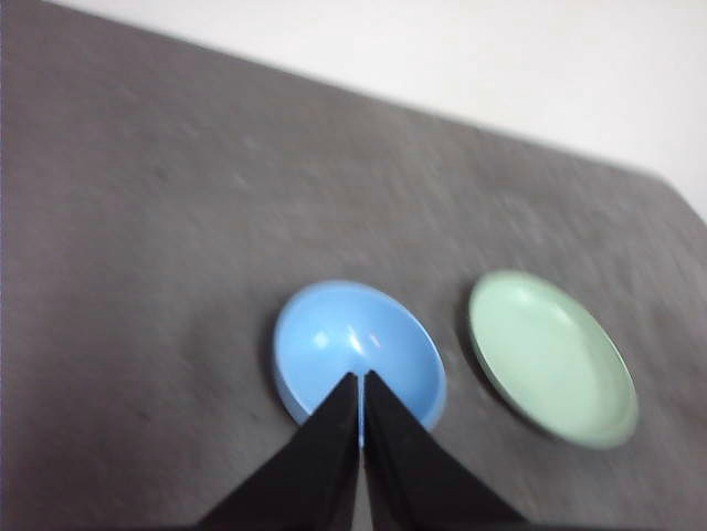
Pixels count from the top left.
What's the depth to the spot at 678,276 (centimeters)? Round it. The spot at 678,276 sits about 83 cm away.
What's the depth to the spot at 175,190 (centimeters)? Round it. Approximately 47 cm.
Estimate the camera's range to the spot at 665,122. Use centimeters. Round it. I'd estimate 100 cm.
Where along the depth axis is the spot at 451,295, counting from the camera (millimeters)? Its depth is about 544 mm.
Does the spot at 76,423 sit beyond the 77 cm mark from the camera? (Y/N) N.
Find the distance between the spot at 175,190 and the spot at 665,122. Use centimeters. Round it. Straight line: 97 cm.
